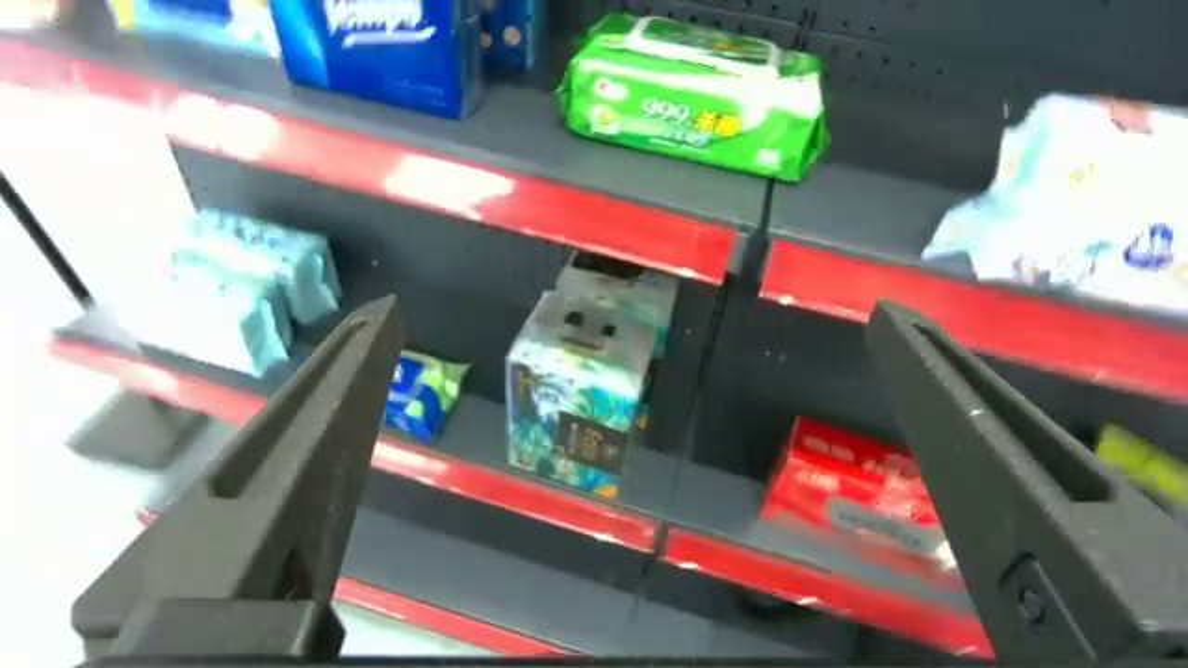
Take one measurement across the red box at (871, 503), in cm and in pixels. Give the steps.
Physical size ≈ 10.7 cm
Edges: (859, 537), (893, 445)
Size in the image = √((893 - 859)² + (537 - 445)²) = 98 px
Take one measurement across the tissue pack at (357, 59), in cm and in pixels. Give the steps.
Physical size ≈ 14.4 cm
Edges: (284, 59), (479, 59)
Size in the image = 479 - 284 = 195 px
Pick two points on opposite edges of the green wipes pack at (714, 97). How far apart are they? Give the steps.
Physical size ≈ 18.0 cm
Edges: (570, 65), (822, 121)
Size in the image = √((822 - 570)² + (121 - 65)²) = 258 px
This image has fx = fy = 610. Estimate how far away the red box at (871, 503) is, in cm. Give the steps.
Distance = focal length · physical size / size in the image = 610 · 10.7 / 98 = 66.6 cm
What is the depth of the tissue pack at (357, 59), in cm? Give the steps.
Distance = focal length · physical size / size in the image = 610 · 14.4 / 195 = 45.0 cm
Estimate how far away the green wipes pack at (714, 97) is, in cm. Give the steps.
Distance = focal length · physical size / size in the image = 610 · 18.0 / 258 = 42.6 cm
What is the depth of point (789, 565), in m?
0.66
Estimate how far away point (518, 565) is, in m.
0.92
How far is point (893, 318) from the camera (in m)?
0.12
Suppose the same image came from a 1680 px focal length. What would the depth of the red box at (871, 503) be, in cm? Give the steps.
Distance = focal length · physical size / size in the image = 1680 · 10.7 / 98 = 183.4 cm
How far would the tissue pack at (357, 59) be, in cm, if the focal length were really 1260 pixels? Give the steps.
Distance = focal length · physical size / size in the image = 1260 · 14.4 / 195 = 93.0 cm
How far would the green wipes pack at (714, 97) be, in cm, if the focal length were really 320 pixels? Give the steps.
Distance = focal length · physical size / size in the image = 320 · 18.0 / 258 = 22.3 cm
